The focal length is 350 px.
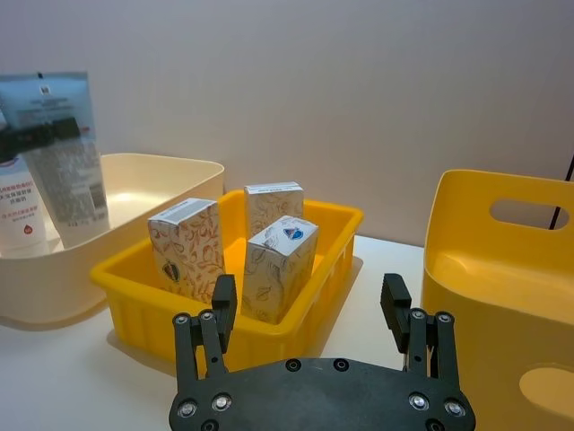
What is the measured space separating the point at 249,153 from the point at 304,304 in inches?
13.54

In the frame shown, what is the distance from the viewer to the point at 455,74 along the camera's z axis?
15.98 inches

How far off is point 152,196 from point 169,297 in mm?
413

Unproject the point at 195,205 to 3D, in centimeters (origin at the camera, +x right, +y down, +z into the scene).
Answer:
(-8.9, -1.0, 33.5)

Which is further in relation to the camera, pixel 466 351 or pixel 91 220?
pixel 91 220

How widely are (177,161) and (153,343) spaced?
37.4cm

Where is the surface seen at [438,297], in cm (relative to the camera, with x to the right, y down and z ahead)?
(8.6, 4.7, 20.1)

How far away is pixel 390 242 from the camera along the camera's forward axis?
1.646 ft

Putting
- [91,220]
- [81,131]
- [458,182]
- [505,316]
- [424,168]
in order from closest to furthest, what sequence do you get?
[505,316] < [81,131] < [91,220] < [458,182] < [424,168]

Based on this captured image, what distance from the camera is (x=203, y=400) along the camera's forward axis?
4.31 inches

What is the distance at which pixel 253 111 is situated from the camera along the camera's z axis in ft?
1.703

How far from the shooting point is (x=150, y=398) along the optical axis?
0.856 feet

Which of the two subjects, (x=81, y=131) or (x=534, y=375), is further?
(x=81, y=131)

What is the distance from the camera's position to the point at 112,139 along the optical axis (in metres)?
0.654

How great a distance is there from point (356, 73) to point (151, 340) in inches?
14.98

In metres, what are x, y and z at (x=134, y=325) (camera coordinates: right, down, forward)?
(-0.126, 0.090, 0.288)

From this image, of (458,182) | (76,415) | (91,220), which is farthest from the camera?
(458,182)

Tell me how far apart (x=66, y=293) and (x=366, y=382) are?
1.008 feet

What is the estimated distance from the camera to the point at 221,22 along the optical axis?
48.8 cm

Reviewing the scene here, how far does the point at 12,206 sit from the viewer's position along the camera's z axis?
39.2 cm

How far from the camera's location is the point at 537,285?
0.408m

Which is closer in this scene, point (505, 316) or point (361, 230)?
point (505, 316)

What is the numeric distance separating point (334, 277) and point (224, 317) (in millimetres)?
208
